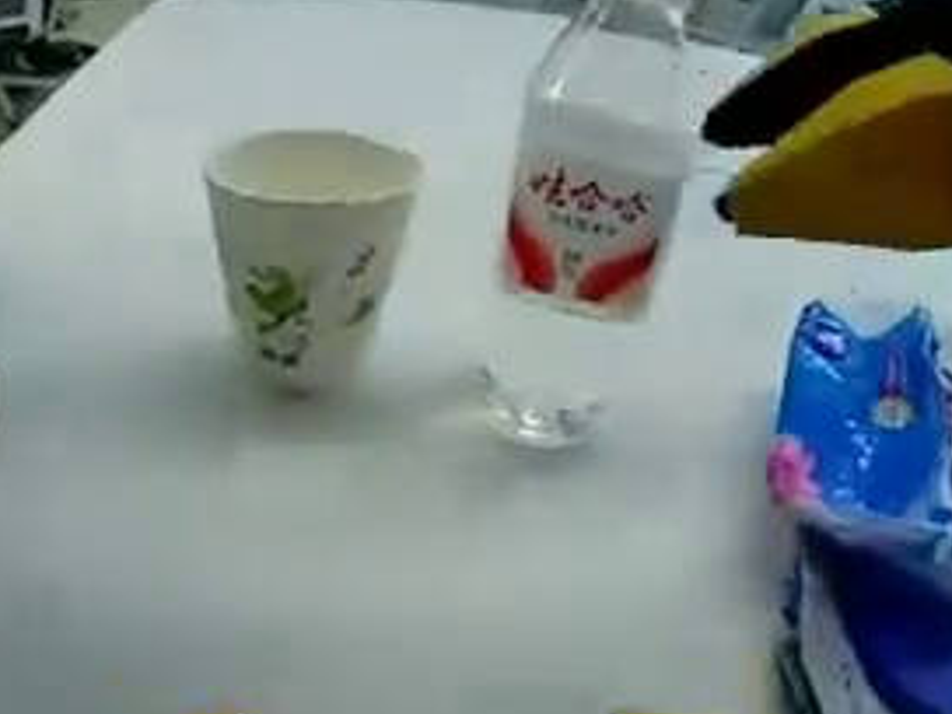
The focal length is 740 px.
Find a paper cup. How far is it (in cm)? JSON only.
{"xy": [313, 204], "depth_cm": 21.3}
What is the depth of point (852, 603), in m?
0.21
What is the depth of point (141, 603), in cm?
19.1
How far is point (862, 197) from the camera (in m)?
0.10
